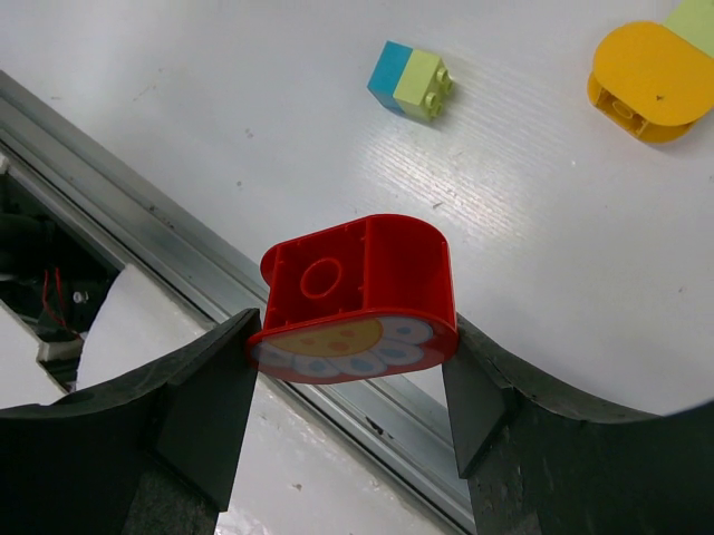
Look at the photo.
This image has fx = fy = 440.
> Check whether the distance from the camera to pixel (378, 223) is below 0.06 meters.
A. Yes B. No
B
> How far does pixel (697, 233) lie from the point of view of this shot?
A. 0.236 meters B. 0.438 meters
A
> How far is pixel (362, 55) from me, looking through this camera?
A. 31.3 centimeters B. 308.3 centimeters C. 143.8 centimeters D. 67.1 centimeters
A
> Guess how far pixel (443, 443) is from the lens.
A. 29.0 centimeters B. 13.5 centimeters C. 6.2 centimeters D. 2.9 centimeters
A
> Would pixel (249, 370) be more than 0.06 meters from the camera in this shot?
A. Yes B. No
A
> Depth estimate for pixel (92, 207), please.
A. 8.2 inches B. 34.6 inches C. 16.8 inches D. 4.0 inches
C
